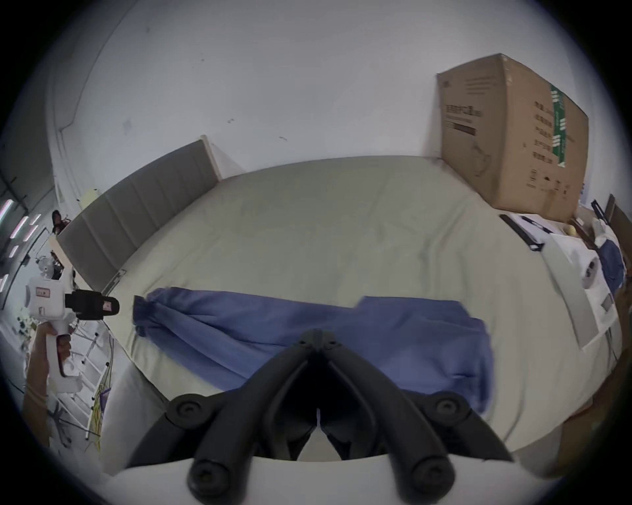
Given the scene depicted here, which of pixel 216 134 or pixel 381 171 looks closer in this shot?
pixel 381 171

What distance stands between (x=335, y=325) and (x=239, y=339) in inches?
5.63

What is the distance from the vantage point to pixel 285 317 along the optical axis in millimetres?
263

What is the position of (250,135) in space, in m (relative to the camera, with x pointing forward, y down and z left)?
(1.011, -0.760, 0.423)

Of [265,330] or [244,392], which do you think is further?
[265,330]

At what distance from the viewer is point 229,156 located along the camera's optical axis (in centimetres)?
113.4

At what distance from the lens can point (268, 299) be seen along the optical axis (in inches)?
11.94

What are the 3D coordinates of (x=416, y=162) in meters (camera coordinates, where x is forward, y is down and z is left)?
(0.764, -0.444, -0.495)

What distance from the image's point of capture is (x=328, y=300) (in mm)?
291

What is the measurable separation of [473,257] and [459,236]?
0.070 m

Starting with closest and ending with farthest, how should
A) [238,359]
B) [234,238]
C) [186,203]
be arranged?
1. [238,359]
2. [234,238]
3. [186,203]

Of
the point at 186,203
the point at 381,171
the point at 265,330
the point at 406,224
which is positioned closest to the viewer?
the point at 265,330

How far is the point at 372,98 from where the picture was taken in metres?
0.733

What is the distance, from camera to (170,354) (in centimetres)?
23.2

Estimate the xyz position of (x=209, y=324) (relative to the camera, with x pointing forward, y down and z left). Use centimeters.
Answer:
(26.4, 11.8, 17.7)

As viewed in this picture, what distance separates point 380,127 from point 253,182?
2.478ft

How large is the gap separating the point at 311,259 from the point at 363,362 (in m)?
0.304

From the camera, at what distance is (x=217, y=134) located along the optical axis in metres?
1.025

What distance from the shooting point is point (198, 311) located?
11.34 inches

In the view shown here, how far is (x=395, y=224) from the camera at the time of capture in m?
0.410

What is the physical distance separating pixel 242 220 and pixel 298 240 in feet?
0.843

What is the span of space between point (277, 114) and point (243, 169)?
1.530 feet
